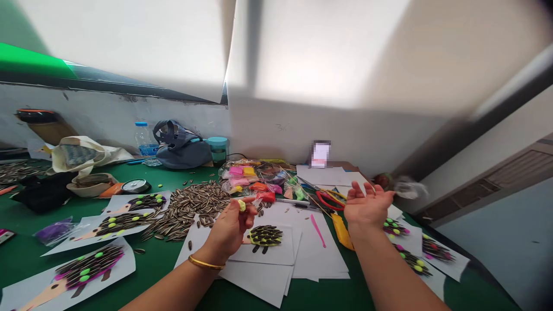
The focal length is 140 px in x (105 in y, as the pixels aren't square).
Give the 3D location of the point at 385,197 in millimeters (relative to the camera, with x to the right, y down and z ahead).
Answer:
(253, 117, 303)

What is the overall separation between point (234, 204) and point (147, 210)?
0.28 m

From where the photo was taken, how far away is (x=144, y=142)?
1.743ft

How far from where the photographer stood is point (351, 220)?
312mm

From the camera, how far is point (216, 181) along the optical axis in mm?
521

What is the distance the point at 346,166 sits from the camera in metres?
0.70

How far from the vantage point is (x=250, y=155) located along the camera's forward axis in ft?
2.26

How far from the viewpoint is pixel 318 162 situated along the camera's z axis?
632 millimetres

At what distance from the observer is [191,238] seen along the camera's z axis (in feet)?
1.07

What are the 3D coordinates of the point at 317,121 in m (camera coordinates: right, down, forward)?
(0.189, -0.198, 0.562)

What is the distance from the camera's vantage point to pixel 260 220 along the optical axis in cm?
38.9

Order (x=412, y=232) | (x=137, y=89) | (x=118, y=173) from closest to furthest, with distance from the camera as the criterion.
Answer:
(x=412, y=232) < (x=137, y=89) < (x=118, y=173)

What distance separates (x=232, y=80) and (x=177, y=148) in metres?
0.37

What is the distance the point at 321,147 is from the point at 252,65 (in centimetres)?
47.6

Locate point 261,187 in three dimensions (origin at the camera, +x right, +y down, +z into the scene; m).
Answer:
(-0.034, 0.141, 0.489)

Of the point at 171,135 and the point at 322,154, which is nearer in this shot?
the point at 171,135

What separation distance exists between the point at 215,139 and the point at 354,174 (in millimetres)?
618

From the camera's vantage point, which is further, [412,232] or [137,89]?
[137,89]

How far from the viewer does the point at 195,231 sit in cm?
34.5

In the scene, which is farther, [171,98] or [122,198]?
[171,98]

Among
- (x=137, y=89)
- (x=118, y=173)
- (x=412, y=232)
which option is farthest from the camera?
(x=118, y=173)

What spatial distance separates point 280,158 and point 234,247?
51.3 centimetres

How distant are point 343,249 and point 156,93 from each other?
83.3 cm
